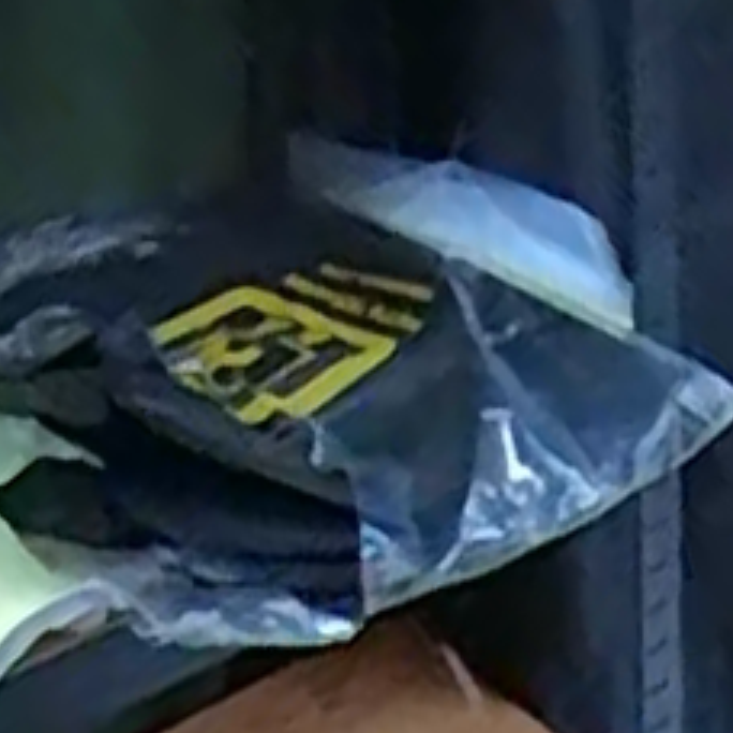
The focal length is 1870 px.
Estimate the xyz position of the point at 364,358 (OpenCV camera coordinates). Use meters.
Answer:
(-0.001, -0.005, 1.016)

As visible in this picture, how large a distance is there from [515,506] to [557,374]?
11.1 cm

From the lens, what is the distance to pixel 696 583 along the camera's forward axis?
3.772 ft

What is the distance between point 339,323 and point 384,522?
17.0 cm

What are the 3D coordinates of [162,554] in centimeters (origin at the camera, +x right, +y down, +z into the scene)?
(-8.8, 8.0, 81.6)

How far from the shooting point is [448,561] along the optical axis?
2.847 ft

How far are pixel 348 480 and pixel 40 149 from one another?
40.8 cm

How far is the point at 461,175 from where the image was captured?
1.152m

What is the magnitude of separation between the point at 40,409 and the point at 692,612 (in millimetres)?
425

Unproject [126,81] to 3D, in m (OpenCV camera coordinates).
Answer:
(-0.159, -0.188, 1.223)

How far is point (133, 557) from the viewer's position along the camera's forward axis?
826 millimetres

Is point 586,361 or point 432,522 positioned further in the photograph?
point 586,361

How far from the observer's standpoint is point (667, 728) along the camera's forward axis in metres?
1.185

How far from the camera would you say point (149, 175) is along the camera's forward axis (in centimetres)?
119.3

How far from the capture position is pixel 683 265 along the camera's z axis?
1.055 m

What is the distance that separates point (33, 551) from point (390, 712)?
1.945 ft

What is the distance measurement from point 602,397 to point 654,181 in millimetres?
126

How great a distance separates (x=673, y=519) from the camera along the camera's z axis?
1.118 meters

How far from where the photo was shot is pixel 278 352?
3.344 ft
